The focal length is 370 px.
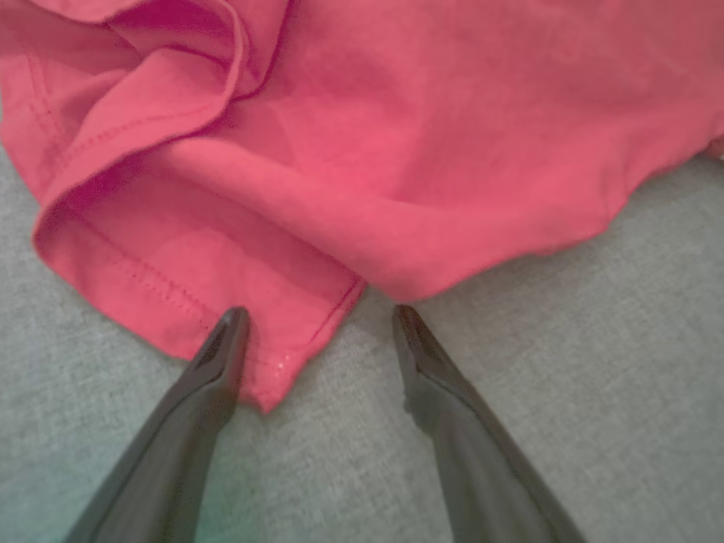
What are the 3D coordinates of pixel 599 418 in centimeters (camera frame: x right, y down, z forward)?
(6.6, 4.1, 10.7)

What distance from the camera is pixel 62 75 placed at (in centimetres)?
11.7

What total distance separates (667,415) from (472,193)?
0.088 m

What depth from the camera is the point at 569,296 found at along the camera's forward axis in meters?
0.124

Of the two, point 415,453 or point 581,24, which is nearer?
point 415,453

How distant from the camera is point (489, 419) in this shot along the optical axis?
0.072 m

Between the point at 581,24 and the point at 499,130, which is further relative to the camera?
the point at 581,24

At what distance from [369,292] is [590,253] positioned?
80 mm

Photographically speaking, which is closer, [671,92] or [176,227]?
[176,227]

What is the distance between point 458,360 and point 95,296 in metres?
0.099

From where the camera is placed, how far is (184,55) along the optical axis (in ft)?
0.386

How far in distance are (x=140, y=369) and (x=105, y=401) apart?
0.010 m

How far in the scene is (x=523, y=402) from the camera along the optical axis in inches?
4.08

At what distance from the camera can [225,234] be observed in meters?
0.104

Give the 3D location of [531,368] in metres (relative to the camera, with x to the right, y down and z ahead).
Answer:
(0.048, 0.028, 0.109)

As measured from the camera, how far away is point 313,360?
0.311 feet

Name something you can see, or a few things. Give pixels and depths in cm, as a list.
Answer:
- grey cushion (628, 363): 11.8 cm
- red garment (409, 144): 12.1 cm

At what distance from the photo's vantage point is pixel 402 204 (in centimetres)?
10.1
